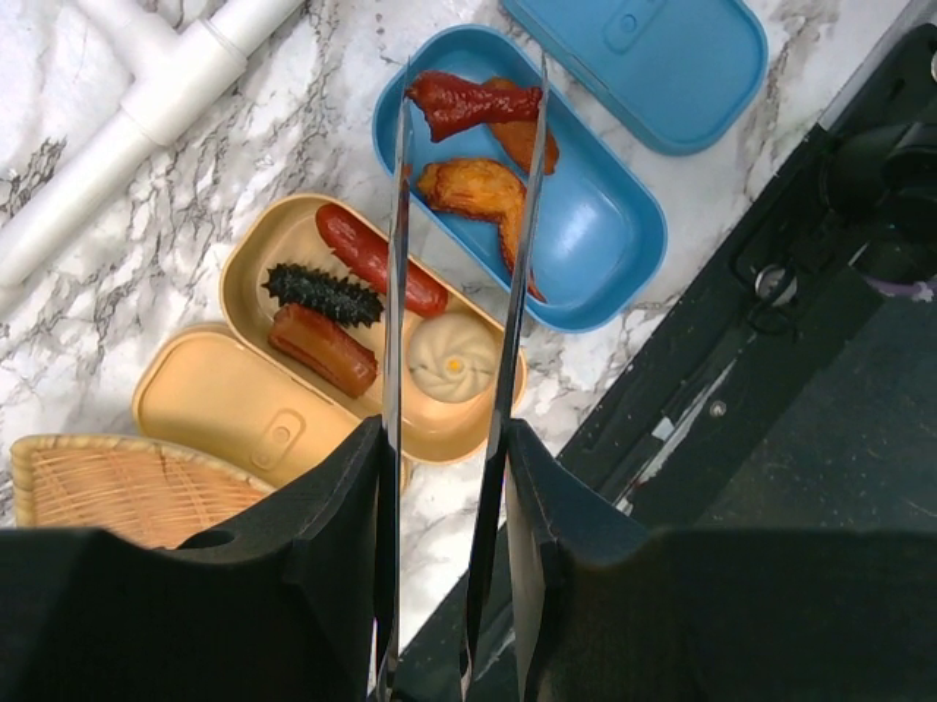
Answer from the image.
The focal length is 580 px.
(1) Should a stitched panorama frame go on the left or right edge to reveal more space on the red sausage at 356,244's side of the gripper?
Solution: left
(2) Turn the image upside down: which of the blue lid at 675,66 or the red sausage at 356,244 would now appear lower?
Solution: the blue lid
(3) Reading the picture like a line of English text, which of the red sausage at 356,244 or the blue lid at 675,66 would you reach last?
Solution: the blue lid
